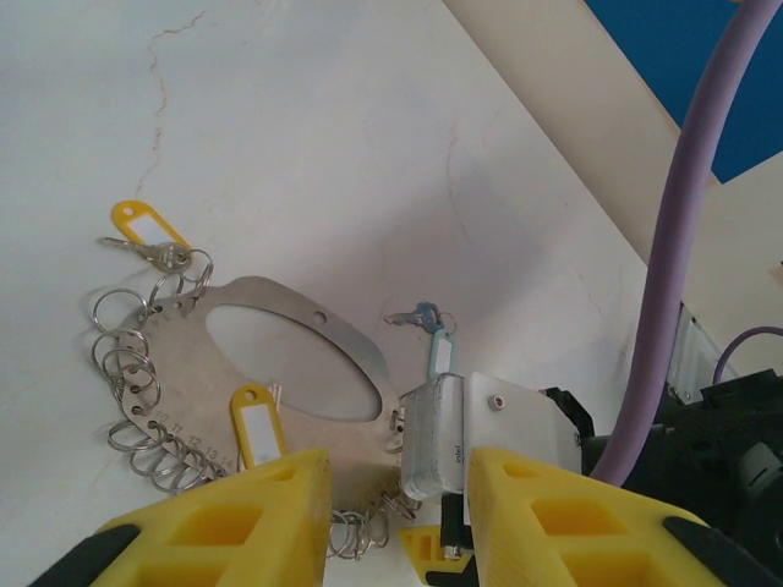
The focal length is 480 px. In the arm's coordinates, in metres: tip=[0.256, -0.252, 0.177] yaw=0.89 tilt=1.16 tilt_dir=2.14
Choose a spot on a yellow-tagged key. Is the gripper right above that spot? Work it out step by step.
Yellow-tagged key: at (146, 232)
Going straight down, the gripper lands at: (179, 553)
Offset right in the picture ≈ -0.055 m
Offset up in the picture ≈ 0.149 m
Picture right, in the arm's axes = (cos(yaw), sin(yaw)) = (cos(0.89), sin(0.89)) = (0.629, 0.777)
Picture up, in the arm's axes = (-sin(yaw), cos(yaw)) = (-0.777, 0.629)
Move = offset right × picture right + offset up × picture up = -0.055 × (0.629, 0.777) + 0.149 × (-0.777, 0.629) = (-0.150, 0.051) m
New position = tip + move = (0.256, -0.252) + (-0.150, 0.051) = (0.106, -0.201) m
Distance to move = √((-0.150)² + 0.051²) = 0.158 m
Lined up (within 0.02 m)? 0.158 ≥ 0.02, so no
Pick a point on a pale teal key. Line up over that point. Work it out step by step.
Pale teal key: at (422, 321)
Going straight down, the gripper lands at: (179, 553)
Offset right in the picture ≈ 0.135 m
Offset up in the picture ≈ 0.161 m
Picture right, in the arm's axes = (cos(yaw), sin(yaw)) = (cos(0.89), sin(0.89)) = (0.629, 0.777)
Picture up, in the arm's axes = (-sin(yaw), cos(yaw)) = (-0.777, 0.629)
Move = offset right × picture right + offset up × picture up = 0.135 × (0.629, 0.777) + 0.161 × (-0.777, 0.629) = (-0.040, 0.206) m
New position = tip + move = (0.256, -0.252) + (-0.040, 0.206) = (0.216, -0.046) m
Distance to move = √((-0.040)² + 0.206²) = 0.210 m
Lined up already (within 0.02 m)? 0.210 ≥ 0.02, so no
